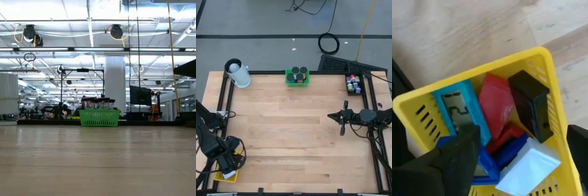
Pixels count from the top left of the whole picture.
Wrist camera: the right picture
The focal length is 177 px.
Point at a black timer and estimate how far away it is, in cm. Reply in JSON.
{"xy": [530, 103], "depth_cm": 12.8}
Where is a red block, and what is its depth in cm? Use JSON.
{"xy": [494, 106], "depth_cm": 15.9}
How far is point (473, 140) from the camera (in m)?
0.09
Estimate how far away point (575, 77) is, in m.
0.17
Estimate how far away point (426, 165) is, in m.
0.06
